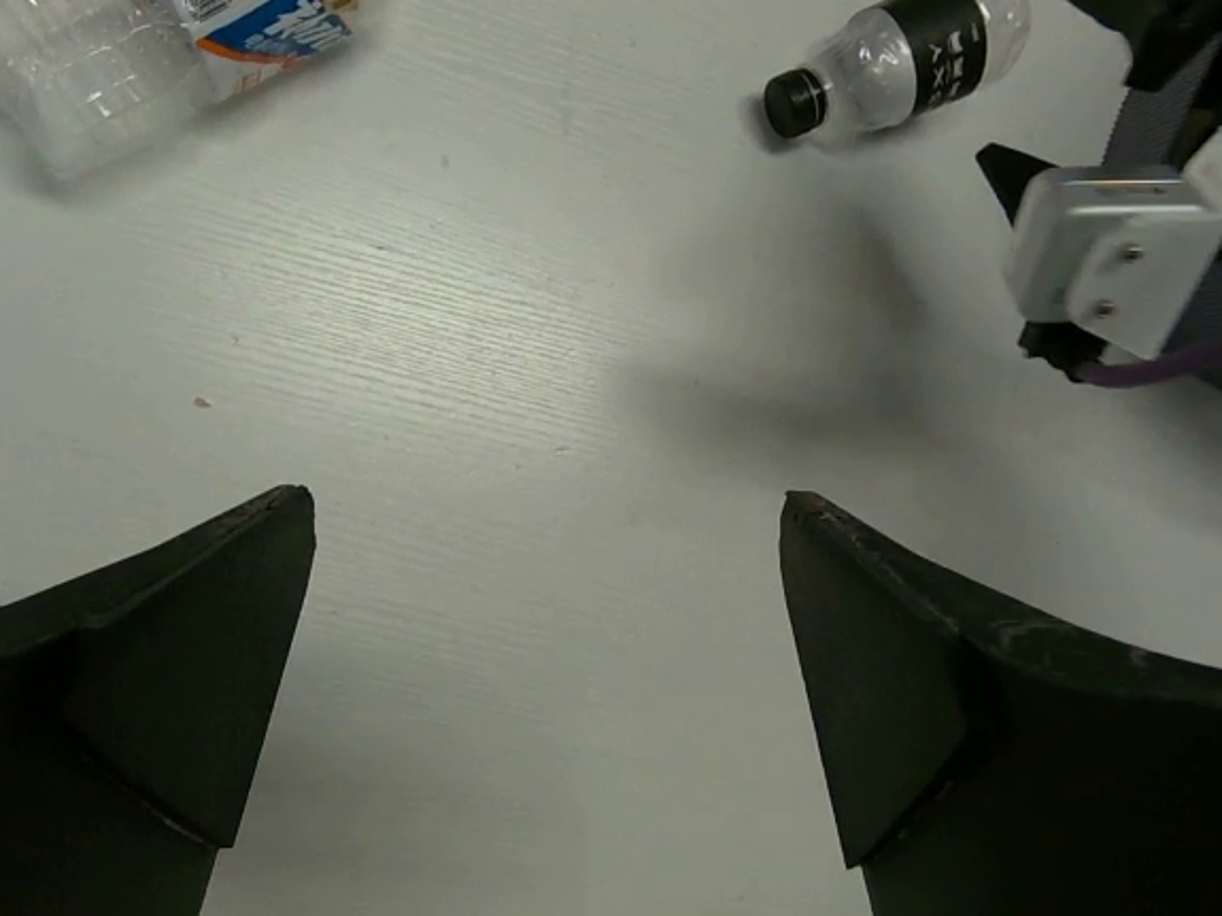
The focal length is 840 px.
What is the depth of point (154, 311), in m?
0.345
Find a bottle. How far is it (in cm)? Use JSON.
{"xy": [951, 35], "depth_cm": 40.3}
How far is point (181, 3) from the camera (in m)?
0.298
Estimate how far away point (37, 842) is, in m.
0.075
